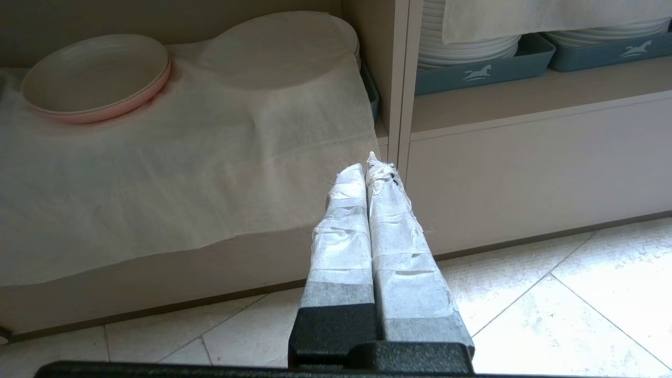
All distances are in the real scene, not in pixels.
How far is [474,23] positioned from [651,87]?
0.974 feet

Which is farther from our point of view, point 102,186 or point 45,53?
point 45,53

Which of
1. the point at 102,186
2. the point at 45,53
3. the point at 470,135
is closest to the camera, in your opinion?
the point at 102,186

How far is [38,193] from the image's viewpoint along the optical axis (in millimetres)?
423

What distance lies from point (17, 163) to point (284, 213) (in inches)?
13.59

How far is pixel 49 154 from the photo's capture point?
43.4 centimetres

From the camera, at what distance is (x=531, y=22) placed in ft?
1.588

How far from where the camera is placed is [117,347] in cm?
71.9

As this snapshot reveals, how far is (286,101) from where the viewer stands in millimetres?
449

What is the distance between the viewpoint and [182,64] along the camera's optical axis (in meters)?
0.521

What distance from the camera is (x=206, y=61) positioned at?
20.43 inches

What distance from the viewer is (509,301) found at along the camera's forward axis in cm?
71.1

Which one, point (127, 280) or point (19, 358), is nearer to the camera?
point (127, 280)

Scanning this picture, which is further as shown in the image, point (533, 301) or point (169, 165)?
point (533, 301)

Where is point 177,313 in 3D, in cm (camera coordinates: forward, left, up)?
(75.6, 36.2, -27.6)

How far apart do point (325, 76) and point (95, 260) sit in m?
0.439

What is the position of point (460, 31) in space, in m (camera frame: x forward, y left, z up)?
(0.476, -0.172, 0.224)

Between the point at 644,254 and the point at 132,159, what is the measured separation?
1.013 meters

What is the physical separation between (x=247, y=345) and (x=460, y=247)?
498 mm

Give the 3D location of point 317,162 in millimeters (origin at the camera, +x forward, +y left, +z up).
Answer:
(471, 30, 39)

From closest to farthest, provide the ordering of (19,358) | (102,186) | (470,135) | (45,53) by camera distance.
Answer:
(102,186) → (470,135) → (45,53) → (19,358)

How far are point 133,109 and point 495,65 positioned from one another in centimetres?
53.6

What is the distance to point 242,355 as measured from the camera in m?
0.688
